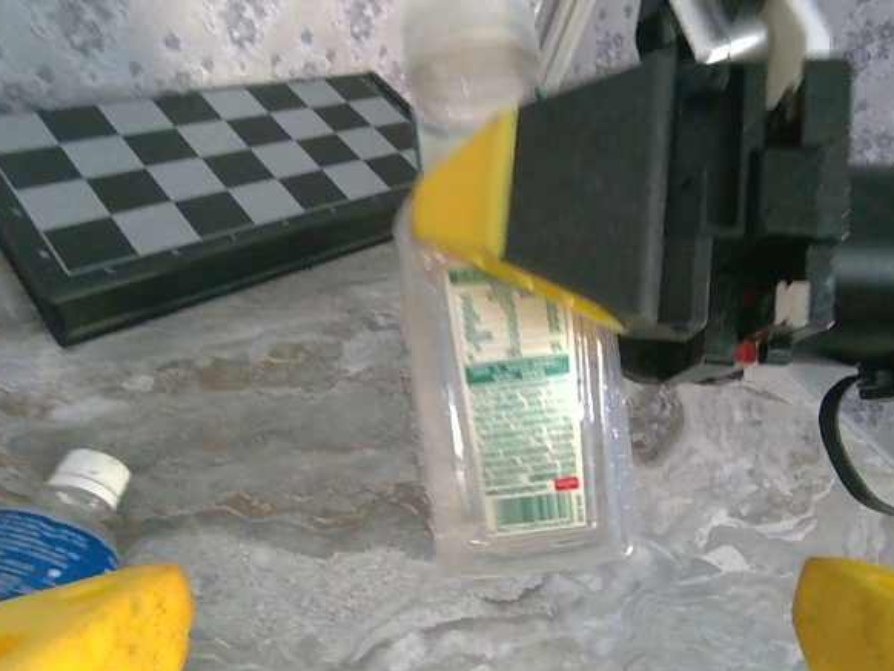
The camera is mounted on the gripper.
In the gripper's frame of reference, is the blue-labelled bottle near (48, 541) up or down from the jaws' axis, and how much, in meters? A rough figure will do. down by 0.10 meters
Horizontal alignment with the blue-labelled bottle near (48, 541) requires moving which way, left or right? left
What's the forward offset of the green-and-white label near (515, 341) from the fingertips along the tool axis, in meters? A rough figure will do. approximately 0.07 meters
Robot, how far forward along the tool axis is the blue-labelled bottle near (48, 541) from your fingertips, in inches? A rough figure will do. approximately 5 inches
